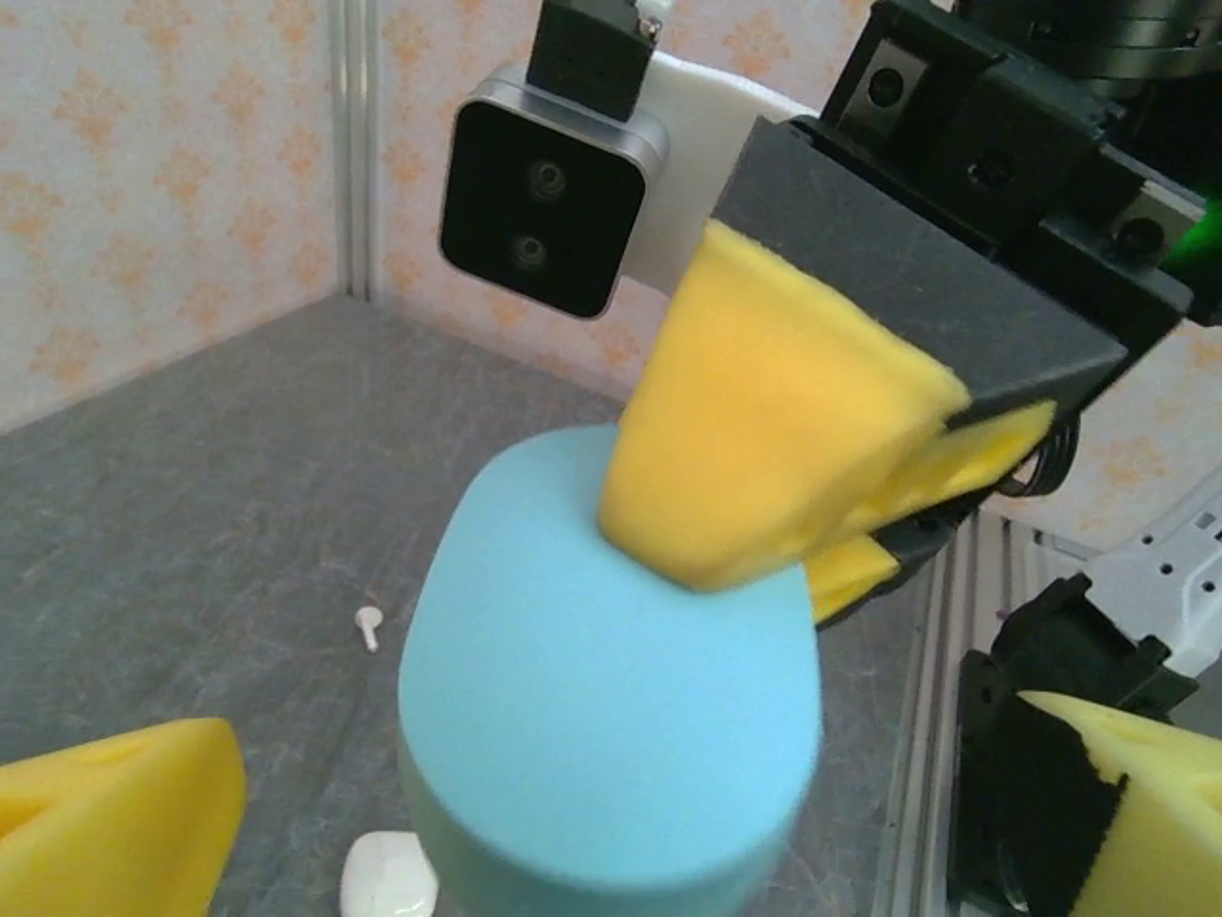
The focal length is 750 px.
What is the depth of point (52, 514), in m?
0.530
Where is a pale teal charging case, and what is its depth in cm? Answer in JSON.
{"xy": [608, 725], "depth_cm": 6.2}
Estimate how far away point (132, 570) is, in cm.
50.2
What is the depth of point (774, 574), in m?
0.079
